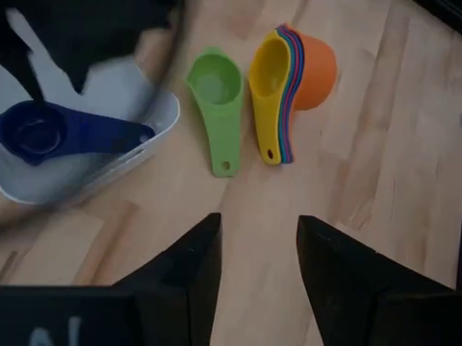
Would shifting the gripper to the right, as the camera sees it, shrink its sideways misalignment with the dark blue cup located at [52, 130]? no
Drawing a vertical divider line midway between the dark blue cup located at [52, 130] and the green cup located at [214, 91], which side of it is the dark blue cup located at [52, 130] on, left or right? left
